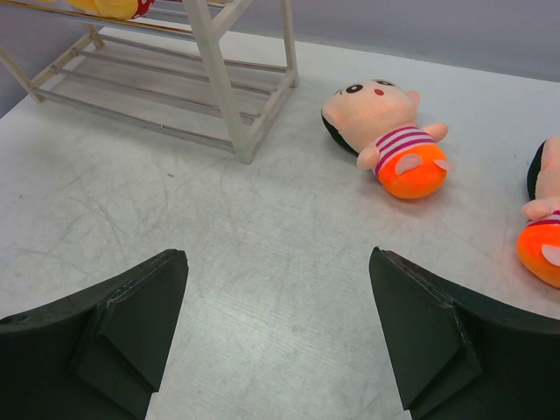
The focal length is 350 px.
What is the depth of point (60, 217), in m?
0.482
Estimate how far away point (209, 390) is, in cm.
34.0
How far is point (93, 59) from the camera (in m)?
0.685
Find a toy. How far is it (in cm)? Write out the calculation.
Position in the image: (370, 115)
Endpoints: (349, 86), (438, 186)
Span in pixels = sqrt((438 - 349)**2 + (186 - 86)**2) = 134 px
Actual span ~ 16.2 cm
Depth = focal length * actual span / span in pixels = 350 * 16.2 / 134 = 42.3 cm
